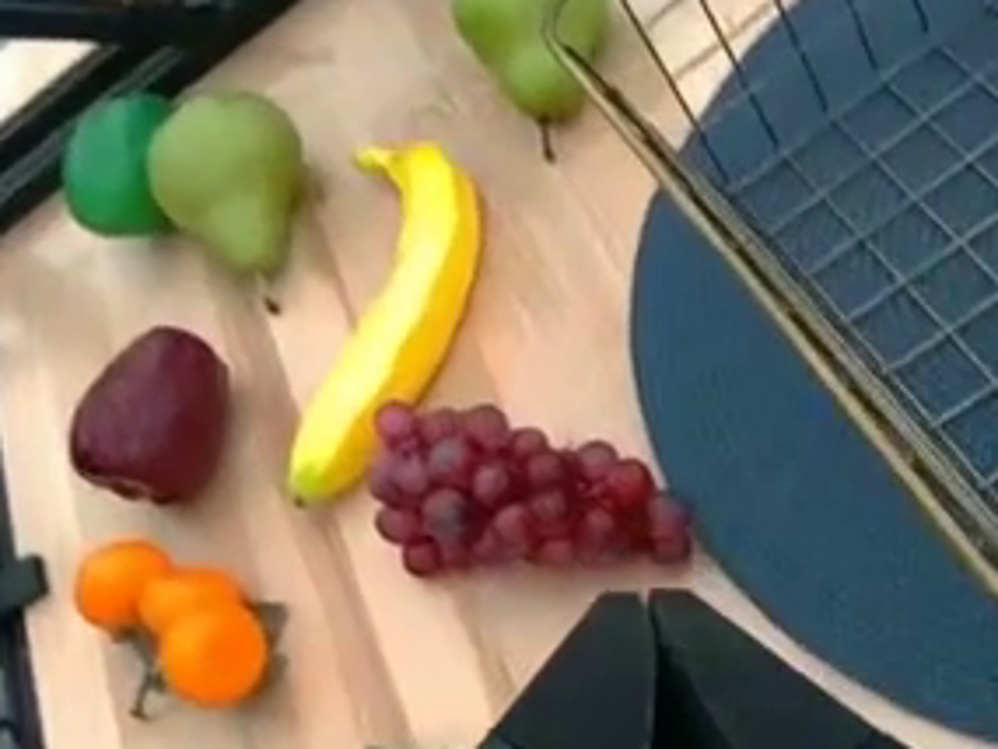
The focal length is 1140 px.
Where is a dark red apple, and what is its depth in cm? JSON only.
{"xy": [148, 435], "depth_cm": 52.0}
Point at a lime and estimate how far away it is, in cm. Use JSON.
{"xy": [110, 148], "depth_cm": 60.4}
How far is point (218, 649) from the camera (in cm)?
46.2
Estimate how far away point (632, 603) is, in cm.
10.1
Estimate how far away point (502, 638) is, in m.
0.454
